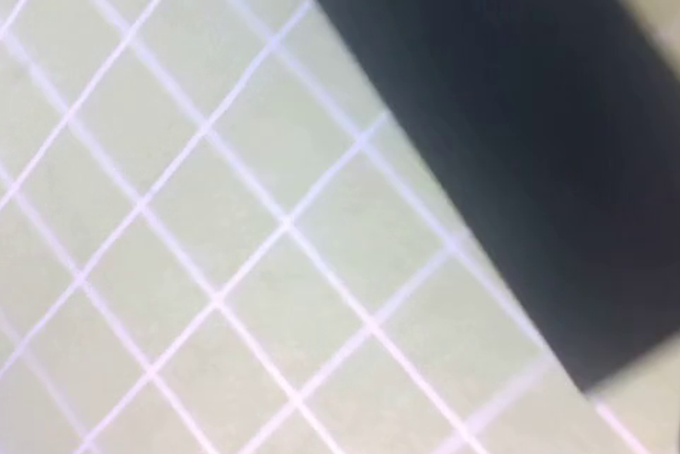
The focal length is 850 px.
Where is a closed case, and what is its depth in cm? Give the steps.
Position in the image: (543, 127)
Edges: (422, 158), (632, 14)
Span in the image = √((632 − 422)² + (158 − 14)²) = 255 px
Actual span ≈ 6.7 cm
Depth = focal length × actual span ÷ span in the image = 850 × 6.7 ÷ 255 = 22.3 cm
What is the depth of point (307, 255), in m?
0.30
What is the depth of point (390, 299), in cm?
28.6
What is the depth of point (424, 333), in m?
0.28
